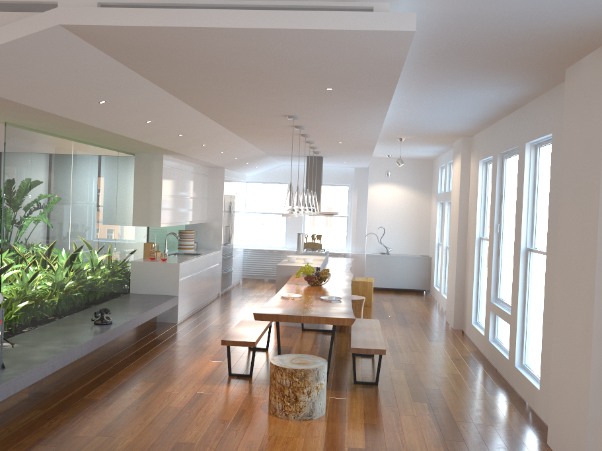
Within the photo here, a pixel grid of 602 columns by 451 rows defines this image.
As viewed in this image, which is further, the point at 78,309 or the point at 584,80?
the point at 78,309

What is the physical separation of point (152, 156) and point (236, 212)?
3.78 meters

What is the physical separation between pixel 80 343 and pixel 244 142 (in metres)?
3.99

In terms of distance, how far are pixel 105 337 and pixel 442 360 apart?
3.58 meters

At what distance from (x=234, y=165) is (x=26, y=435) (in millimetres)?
6785

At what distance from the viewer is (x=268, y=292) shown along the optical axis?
436 inches

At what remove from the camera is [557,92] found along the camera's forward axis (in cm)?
468

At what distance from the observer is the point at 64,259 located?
617cm

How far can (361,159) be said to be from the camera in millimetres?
10439

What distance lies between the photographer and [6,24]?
10.3 ft

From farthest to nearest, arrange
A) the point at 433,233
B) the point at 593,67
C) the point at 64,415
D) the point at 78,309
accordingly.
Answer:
1. the point at 433,233
2. the point at 78,309
3. the point at 64,415
4. the point at 593,67

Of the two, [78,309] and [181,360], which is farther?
[78,309]

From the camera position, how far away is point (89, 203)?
21.9ft

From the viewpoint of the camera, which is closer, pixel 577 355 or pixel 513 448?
pixel 577 355

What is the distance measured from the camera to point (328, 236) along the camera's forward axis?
12936 millimetres

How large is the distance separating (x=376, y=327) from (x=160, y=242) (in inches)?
170

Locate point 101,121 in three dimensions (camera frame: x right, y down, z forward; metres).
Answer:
(-1.70, -0.89, 5.02)

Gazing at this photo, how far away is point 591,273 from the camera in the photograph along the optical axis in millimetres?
3569

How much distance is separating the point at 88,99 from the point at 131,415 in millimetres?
2401

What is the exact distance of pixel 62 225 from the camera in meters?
6.09

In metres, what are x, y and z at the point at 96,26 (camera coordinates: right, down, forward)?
(-1.04, -1.02, 3.00)

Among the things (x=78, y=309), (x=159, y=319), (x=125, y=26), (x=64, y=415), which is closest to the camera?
(x=125, y=26)

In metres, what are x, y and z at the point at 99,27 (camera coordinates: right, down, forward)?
(-1.03, -1.02, 3.01)
